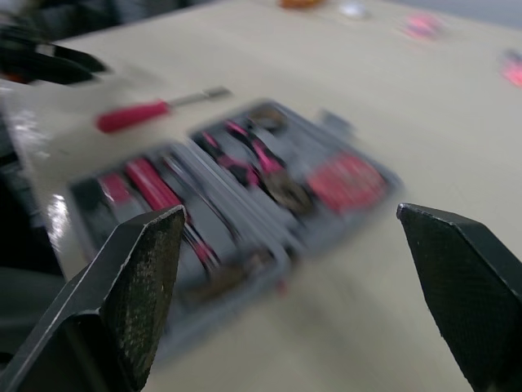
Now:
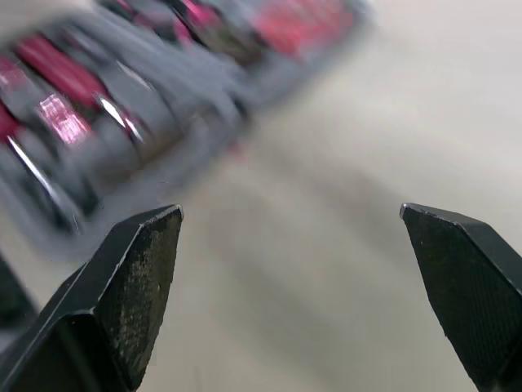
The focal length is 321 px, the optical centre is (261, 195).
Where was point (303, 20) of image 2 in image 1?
[348, 185]
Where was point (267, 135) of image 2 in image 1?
[308, 281]
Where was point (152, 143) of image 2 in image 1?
[220, 275]
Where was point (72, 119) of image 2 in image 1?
hidden
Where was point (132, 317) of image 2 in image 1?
on the gripper
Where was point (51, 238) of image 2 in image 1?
hidden
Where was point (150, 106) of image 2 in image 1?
[221, 239]
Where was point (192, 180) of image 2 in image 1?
[246, 315]
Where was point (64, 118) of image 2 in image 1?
hidden
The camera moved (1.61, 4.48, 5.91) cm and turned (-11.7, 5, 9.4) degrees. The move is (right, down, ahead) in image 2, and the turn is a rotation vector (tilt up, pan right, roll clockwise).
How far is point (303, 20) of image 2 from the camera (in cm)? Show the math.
Same point in image 1: (348, 185)
Lens distortion: small
Corrected for the turn = (348, 185) rotated by (11.7, -5, -9.4) degrees = (313, 107)
Shift in y = 107 − 20 = 87 px
Pixels from centre = 107 − 195 = -88 px
Depth = (focal length × move down − pixels from centre × move ahead) ÷ shift = (321 × 4.48 − (-88) × 5.91) ÷ 87 = (1438.08 − (-520.08)) ÷ 87 = 1958.16 ÷ 87 = 22.5 cm
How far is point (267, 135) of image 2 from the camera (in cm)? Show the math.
Same point in image 1: (308, 281)
Lens distortion: small
Corrected for the turn = (308, 281) rotated by (11.7, -5, -9.4) degrees = (286, 207)
Shift in y = 207 − 135 = 72 px
Pixels from centre = 207 − 195 = 12 px
Depth = (focal length × move down − pixels from centre × move ahead) ÷ shift = (321 × 4.48 − 12 × 5.91) ÷ 72 = (1438.08 − 70.92) ÷ 72 = 1367.16 ÷ 72 = 19.0 cm
